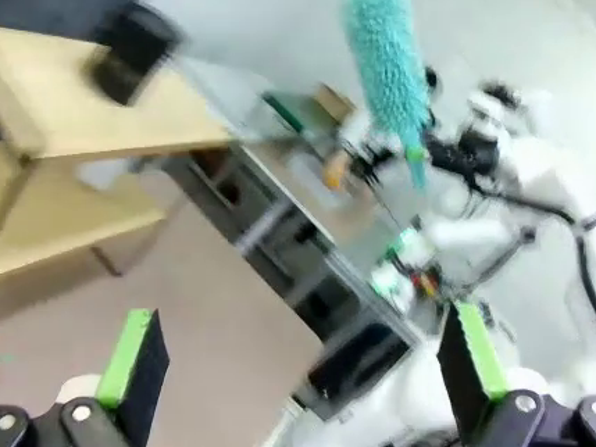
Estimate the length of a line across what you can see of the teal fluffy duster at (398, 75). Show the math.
Actual size: about 9.4 cm
Endpoints: (362, 83), (421, 71)
Size in pixels = sqrt((421 - 362)^2 + (83 - 71)^2) = 60 px
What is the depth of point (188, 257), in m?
1.121
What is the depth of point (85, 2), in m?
0.728
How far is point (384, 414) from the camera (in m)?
0.975
